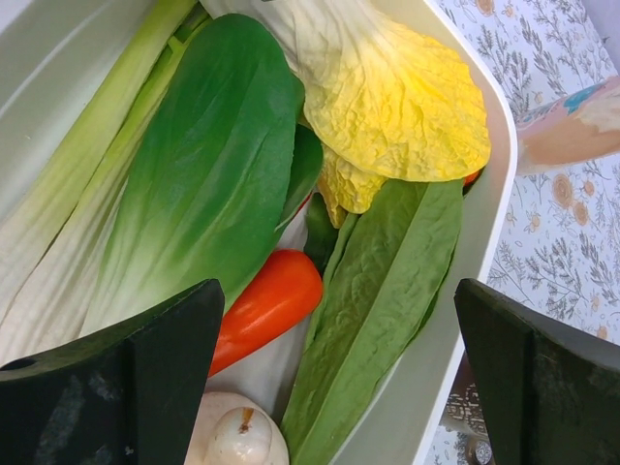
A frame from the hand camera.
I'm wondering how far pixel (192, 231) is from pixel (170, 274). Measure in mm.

Approx. 20 millimeters.

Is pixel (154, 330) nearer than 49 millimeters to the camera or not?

No.

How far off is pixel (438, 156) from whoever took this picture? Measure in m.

Approx. 0.246 meters.

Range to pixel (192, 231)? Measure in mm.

Approx. 185 millimeters.

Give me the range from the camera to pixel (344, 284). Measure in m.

Approx. 0.263 meters.

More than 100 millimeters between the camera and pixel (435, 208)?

Yes.

